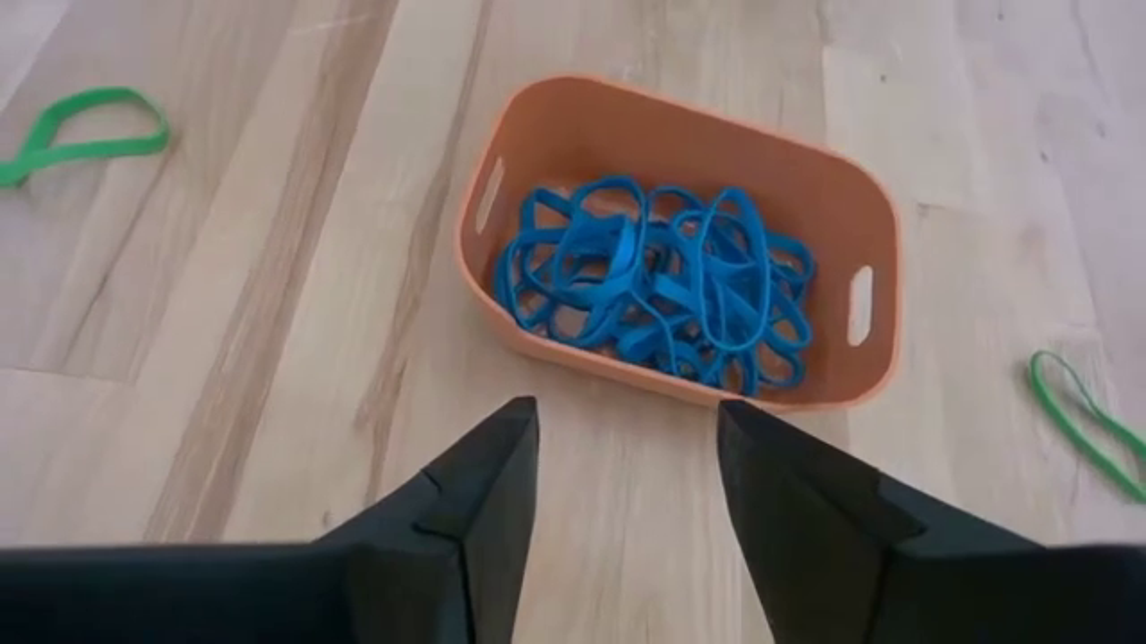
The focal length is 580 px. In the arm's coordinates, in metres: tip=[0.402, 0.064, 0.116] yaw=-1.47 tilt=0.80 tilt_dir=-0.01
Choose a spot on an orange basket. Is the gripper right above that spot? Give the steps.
Orange basket: at (586, 127)
Going straight down, the gripper lands at: (565, 509)
Offset right in the picture ≈ 0.001 m
Offset up in the picture ≈ 0.143 m
Picture right, in the arm's axes = (cos(yaw), sin(yaw)) = (cos(-1.47), sin(-1.47)) = (0.101, -0.995)
Picture up, in the arm's axes = (-sin(yaw), cos(yaw)) = (0.995, 0.101)
Move = offset right · picture right + offset up · picture up = 0.001 · (0.101, -0.995) + 0.143 · (0.995, 0.101) = (0.142, 0.013) m
New position = tip + move = (0.402, 0.064) + (0.142, 0.013) = (0.544, 0.077) m
Length of the move = √(0.142² + 0.013²) = 0.143 m
Lined up (within 0.02 m)? 0.143 ≥ 0.02, so no
